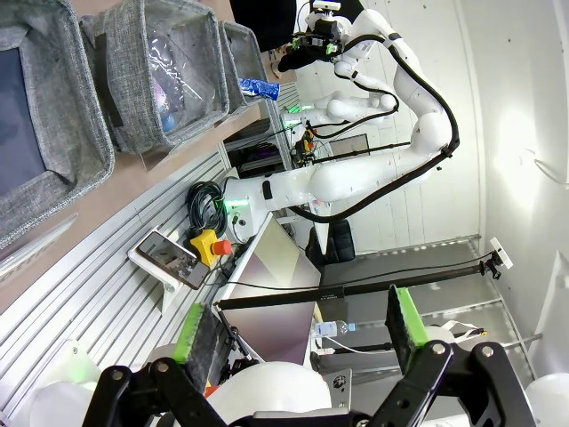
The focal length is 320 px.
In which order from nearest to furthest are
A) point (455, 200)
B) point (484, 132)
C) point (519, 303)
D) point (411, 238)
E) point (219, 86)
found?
point (219, 86) → point (519, 303) → point (484, 132) → point (455, 200) → point (411, 238)

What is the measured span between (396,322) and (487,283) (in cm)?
381.1

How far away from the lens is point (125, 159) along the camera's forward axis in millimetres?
429

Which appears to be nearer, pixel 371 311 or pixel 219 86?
pixel 219 86

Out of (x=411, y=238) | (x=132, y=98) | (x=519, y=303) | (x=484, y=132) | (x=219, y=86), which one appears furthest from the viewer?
(x=411, y=238)

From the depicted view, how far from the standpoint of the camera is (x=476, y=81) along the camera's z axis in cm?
281.7

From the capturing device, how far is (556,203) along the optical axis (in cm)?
175.2

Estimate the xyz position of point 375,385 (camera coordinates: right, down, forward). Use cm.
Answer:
(89.3, 163.4, 276.9)

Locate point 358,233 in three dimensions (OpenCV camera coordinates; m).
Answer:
(0.979, 0.197, 4.151)

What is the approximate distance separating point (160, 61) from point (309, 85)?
9.937 feet

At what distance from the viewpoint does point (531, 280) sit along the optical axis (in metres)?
2.30

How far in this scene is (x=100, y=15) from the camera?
31.1 cm

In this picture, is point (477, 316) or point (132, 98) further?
point (477, 316)

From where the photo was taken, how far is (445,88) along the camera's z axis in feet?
9.80

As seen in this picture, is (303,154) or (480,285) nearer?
(303,154)

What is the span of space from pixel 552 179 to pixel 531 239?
0.73 m

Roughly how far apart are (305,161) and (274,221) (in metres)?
1.10

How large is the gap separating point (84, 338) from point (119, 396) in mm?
471

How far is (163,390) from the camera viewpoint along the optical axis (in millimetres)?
81

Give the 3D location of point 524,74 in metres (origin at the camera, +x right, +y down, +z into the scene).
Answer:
(1.844, -1.104, 1.781)

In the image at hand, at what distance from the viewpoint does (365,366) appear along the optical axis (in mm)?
2913

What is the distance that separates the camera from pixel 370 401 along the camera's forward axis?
8.627 ft

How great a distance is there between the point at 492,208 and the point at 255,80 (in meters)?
3.42
